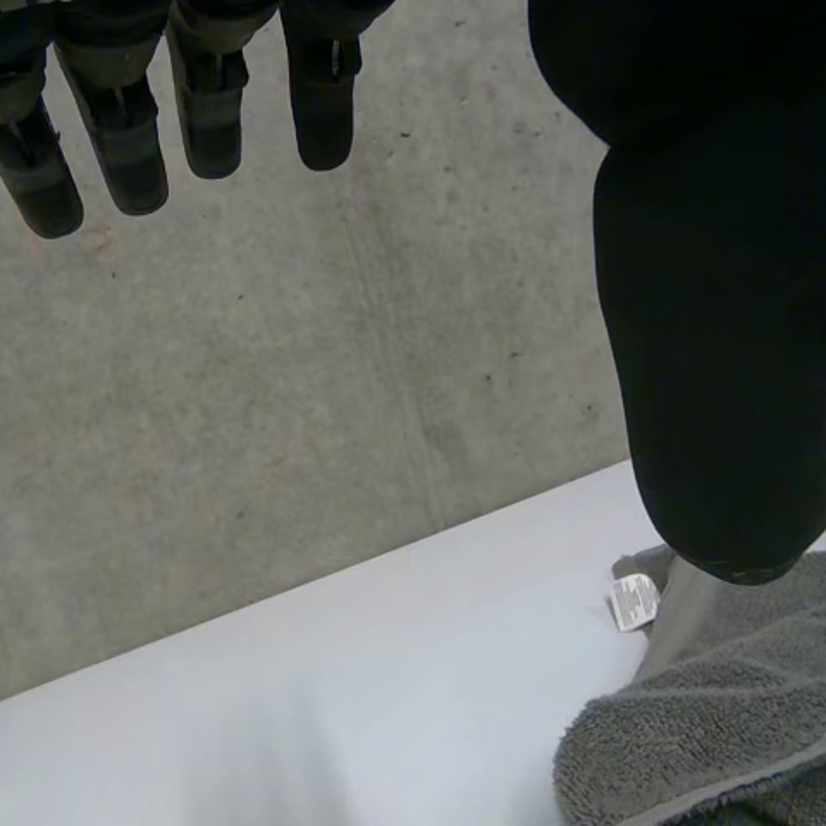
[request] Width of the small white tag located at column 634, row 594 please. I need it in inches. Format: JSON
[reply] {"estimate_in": 1.4}
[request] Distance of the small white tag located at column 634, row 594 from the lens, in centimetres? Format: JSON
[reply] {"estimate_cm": 54.9}
